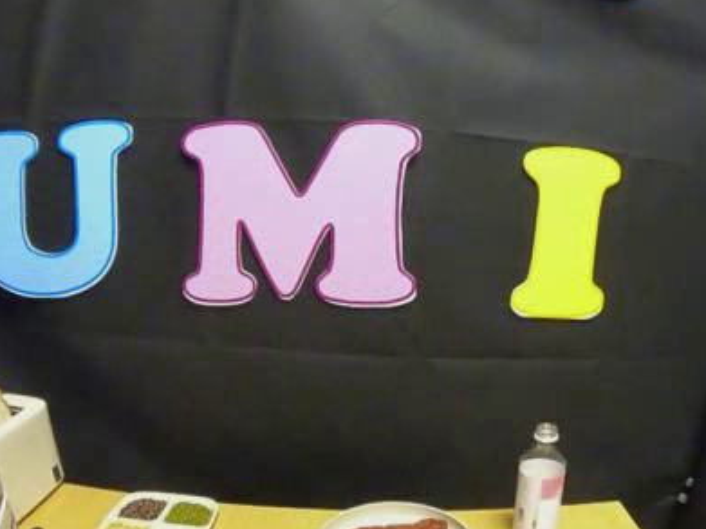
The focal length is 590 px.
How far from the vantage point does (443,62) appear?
0.833 meters

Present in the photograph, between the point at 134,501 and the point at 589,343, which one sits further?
the point at 589,343

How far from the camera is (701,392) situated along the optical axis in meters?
0.889

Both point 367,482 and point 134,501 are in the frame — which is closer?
point 134,501

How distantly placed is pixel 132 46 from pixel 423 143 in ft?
1.655

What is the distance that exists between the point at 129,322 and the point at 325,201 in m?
0.379

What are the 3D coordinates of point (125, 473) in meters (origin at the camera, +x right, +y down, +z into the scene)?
(-0.415, 0.407, 0.906)

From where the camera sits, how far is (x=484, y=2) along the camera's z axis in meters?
0.826

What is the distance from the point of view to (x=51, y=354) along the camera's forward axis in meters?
0.874

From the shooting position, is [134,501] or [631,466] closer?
[134,501]

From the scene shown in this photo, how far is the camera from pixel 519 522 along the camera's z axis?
0.647 metres

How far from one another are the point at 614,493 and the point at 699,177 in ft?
2.178

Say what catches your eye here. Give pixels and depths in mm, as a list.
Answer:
- small bottle (542,486): 626 mm
- toaster (0,443): 676 mm

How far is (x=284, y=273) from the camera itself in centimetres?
86.0

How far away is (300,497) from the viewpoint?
2.932ft

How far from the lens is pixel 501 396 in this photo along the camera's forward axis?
0.873 meters

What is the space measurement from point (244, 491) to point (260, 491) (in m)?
0.029

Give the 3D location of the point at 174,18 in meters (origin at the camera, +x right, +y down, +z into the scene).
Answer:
(-0.298, -0.448, 0.824)
